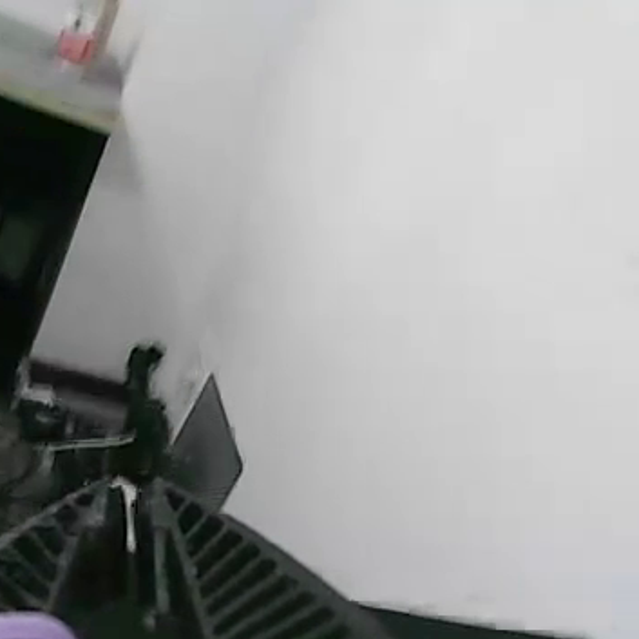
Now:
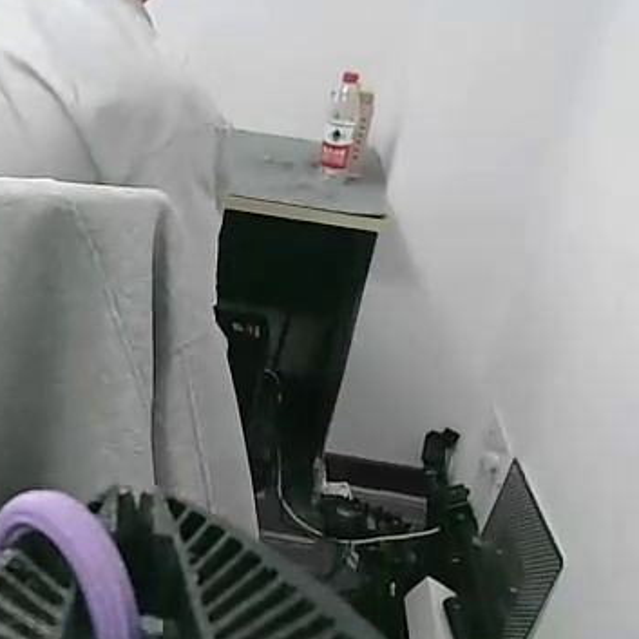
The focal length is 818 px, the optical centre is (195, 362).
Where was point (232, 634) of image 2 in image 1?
on the gripper
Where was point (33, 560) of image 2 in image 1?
on the gripper
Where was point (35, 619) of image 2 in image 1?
on the gripper
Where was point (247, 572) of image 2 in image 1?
on the gripper
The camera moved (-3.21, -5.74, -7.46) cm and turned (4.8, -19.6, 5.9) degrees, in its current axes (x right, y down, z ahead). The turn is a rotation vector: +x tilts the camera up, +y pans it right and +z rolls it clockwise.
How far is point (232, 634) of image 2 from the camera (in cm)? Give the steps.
Match in image 1: it moves with the camera, so can't triangulate
Estimated depth: about 9.5 cm
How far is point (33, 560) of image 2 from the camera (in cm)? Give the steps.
Match in image 1: it moves with the camera, so can't triangulate
Estimated depth: about 11.0 cm
